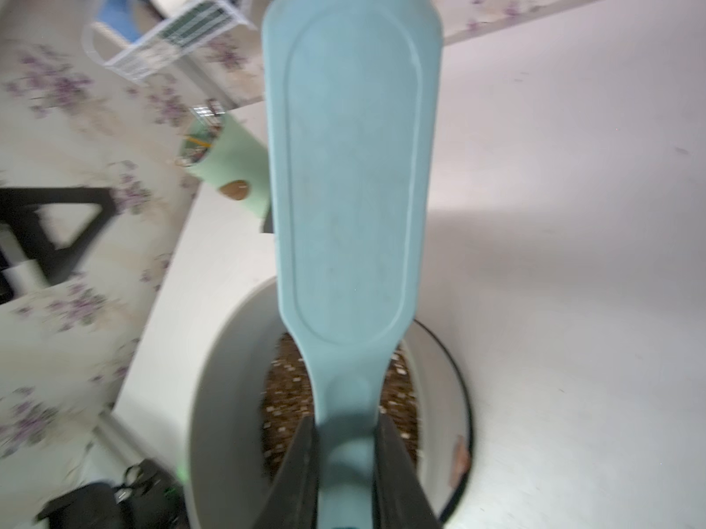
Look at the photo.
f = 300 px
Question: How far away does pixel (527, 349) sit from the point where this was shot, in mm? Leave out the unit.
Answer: 286

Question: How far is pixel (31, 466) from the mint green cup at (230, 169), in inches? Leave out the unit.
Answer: 25.0

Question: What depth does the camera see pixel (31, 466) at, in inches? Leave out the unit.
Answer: 20.5

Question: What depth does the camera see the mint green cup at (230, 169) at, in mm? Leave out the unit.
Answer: 453

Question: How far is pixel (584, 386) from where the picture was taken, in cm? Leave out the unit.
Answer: 26.1

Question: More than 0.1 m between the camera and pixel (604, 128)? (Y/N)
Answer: Y

